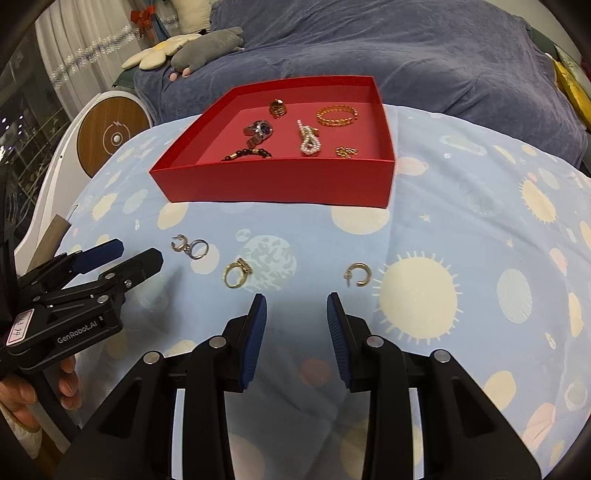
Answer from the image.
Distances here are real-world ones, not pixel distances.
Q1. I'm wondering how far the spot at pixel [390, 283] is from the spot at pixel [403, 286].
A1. About 1.0 cm.

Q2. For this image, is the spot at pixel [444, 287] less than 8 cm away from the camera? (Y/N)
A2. N.

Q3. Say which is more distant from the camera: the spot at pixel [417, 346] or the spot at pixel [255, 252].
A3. The spot at pixel [255, 252].

